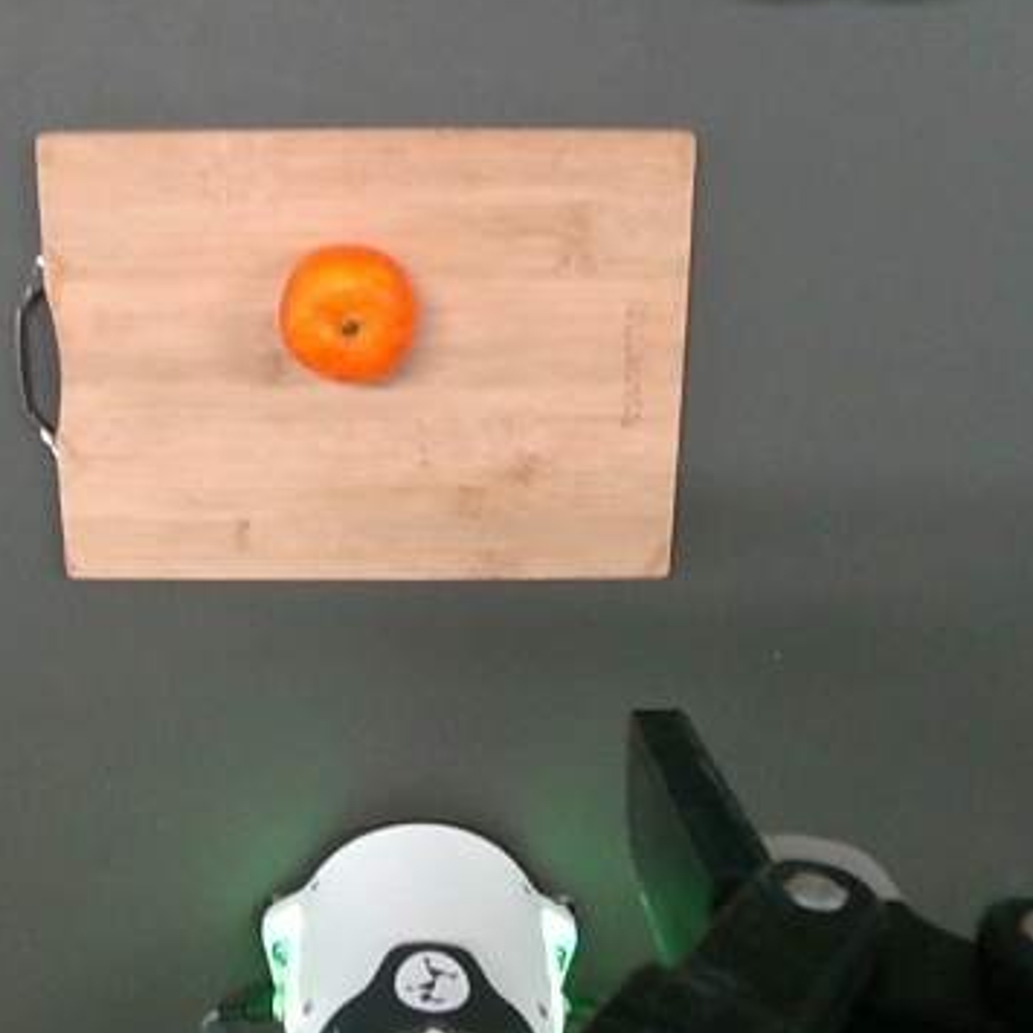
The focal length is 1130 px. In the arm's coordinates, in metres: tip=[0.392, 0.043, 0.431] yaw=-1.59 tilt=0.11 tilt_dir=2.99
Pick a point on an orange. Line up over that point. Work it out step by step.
Orange: at (349, 303)
Where the gripper would land: (363, 336)
Error right in the picture ~ -0.006 m
Error up in the picture ~ 0.016 m
Picture right, in the arm's axes = (cos(yaw), sin(yaw)) = (cos(-1.59), sin(-1.59)) = (-0.019, -1.000)
Picture up, in the arm's axes = (-sin(yaw), cos(yaw)) = (1.000, -0.019)
Move = error right * picture right + error up * picture up = -0.006 * (-0.019, -1.000) + 0.016 * (1.000, -0.019) = (0.016, 0.006) m
New position = tip + move = (0.392, 0.043) + (0.016, 0.006) = (0.408, 0.049) m
Length of the move = sqrt(0.016**2 + 0.006**2) = 0.017 m
Lined up to begin with (within 0.02 m)? 0.017 < 0.02, so yes
